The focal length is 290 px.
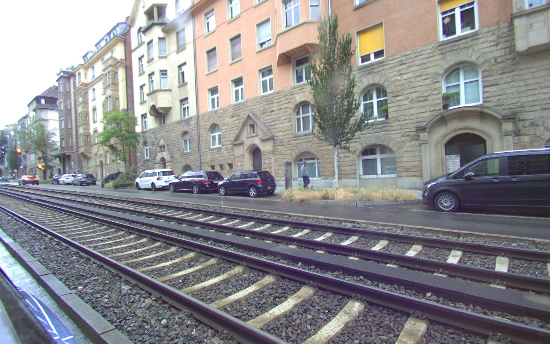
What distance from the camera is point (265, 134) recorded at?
2081cm

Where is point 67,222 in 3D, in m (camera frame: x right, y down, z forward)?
(-6.94, 1.72, 9.75)

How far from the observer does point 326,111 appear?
13.2 meters

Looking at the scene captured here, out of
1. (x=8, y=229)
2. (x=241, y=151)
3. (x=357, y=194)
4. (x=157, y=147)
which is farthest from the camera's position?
(x=157, y=147)

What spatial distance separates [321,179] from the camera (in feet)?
58.7

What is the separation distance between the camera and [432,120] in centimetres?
1346

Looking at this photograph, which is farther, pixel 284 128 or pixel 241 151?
pixel 241 151

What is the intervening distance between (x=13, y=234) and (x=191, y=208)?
5048 millimetres

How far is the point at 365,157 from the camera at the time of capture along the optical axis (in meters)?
16.5

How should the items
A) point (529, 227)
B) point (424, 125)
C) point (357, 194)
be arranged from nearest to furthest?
1. point (529, 227)
2. point (357, 194)
3. point (424, 125)

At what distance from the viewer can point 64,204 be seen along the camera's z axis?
1405cm

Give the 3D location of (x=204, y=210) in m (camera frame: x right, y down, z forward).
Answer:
(-2.58, 1.49, 11.13)

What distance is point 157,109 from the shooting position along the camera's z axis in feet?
95.5

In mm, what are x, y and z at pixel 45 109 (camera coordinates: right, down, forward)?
(-53671, -14257, 68019)

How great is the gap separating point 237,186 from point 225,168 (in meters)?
7.92

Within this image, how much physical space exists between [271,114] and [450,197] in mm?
13325

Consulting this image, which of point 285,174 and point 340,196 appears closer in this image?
point 340,196

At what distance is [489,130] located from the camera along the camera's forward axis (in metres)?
12.4

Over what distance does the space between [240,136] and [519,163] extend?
17.3 meters

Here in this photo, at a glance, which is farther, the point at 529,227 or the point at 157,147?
the point at 157,147

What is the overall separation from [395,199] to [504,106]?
608cm

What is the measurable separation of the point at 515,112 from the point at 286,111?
39.4ft

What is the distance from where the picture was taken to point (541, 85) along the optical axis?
37.1ft
